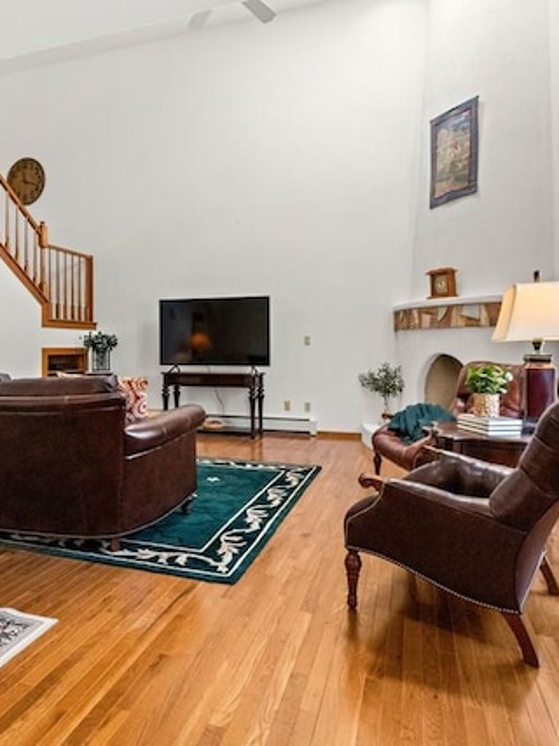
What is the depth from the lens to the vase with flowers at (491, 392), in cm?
304.3
